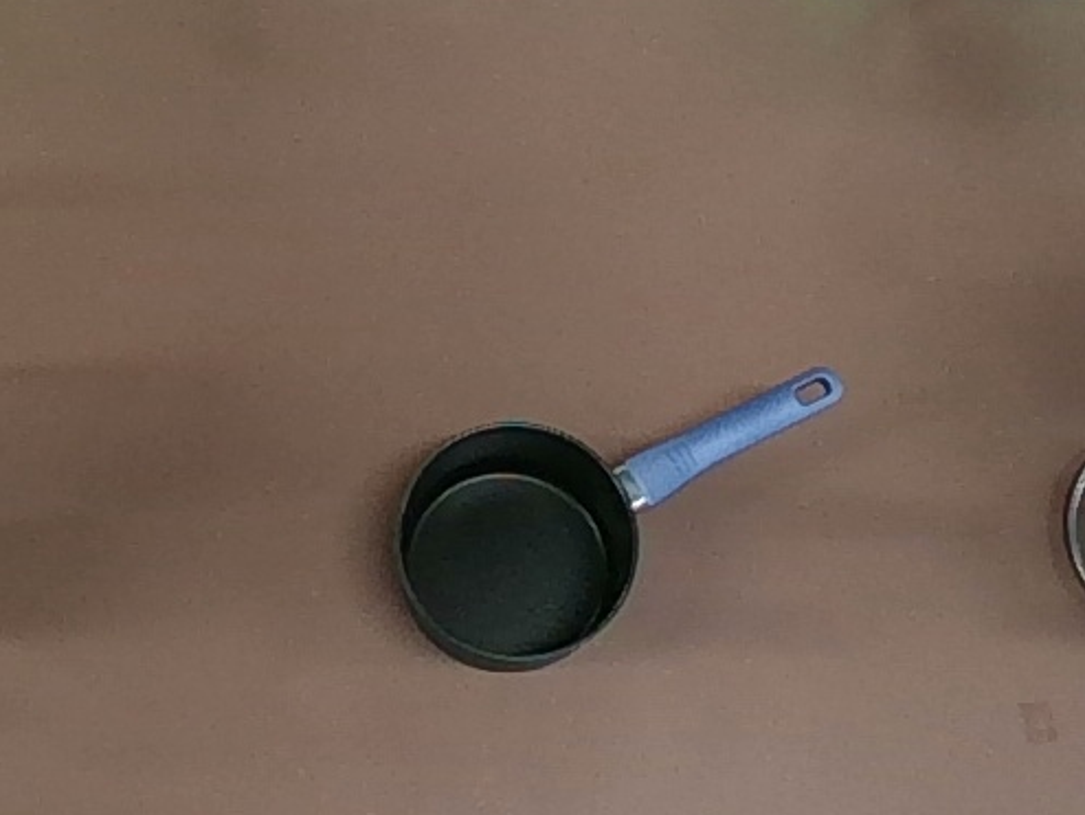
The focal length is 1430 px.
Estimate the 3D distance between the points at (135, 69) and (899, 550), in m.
0.731
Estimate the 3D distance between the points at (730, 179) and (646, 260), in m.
0.105
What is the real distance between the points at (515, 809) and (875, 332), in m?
0.476
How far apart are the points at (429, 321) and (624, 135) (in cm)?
23.7
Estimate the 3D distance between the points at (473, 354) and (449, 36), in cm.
28.9
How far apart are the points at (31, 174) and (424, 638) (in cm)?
50.4
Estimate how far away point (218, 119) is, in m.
1.204
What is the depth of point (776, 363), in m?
1.133
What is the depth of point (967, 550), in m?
1.083
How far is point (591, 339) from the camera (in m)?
1.141
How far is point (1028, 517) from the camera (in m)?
1.089
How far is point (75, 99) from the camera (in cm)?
120.8
